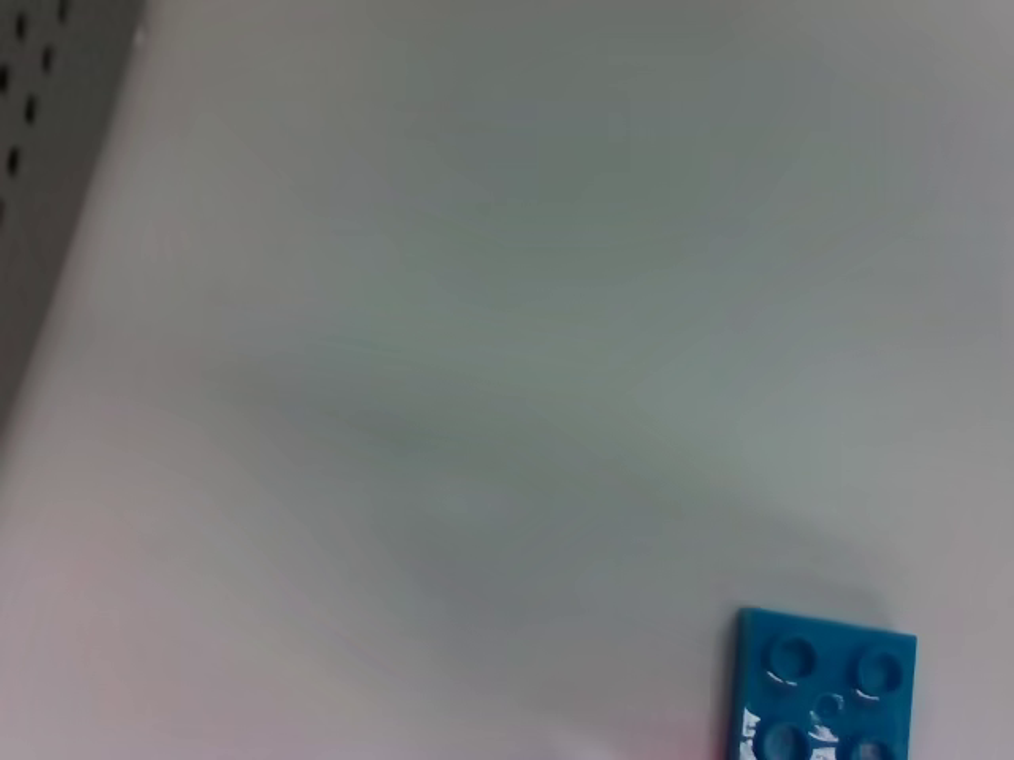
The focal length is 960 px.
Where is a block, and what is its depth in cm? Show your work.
Position in the image: (824, 689)
Edges: (732, 683), (912, 696)
Apparent span = sqrt((912 - 732)**2 + (696 - 683)**2) = 180 px
True span ~ 3.3 cm
Distance from the camera = focal length * true span / apparent span = 960 * 3.3 / 180 = 17.6 cm
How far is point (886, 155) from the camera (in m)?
0.21
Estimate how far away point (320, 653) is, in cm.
18.9
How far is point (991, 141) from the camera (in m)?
0.21
